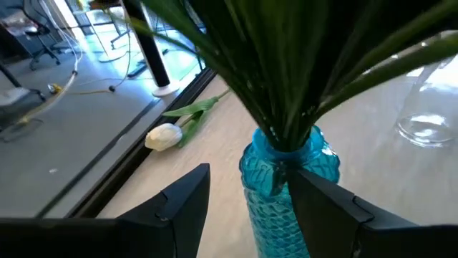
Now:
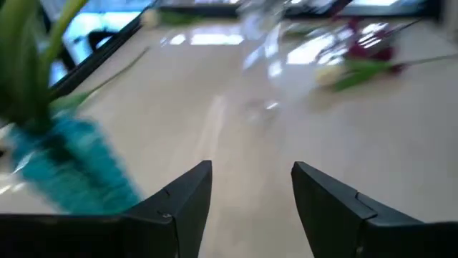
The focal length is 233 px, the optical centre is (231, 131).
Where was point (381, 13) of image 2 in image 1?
out of view
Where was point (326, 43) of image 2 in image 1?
out of view
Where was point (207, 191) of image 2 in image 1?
on the gripper
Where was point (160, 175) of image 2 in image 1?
hidden
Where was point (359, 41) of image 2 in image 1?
out of view
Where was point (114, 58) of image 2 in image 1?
hidden
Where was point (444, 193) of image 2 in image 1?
out of view
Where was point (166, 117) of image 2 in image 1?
hidden
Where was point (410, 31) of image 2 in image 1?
out of view
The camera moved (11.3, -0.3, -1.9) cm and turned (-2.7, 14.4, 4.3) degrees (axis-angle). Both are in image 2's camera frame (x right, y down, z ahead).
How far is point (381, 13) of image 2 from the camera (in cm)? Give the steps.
In image 1: out of view, so can't triangulate
Estimated depth: about 55.9 cm
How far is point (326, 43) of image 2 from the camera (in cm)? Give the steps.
In image 1: out of view, so can't triangulate
Estimated depth: about 48.5 cm
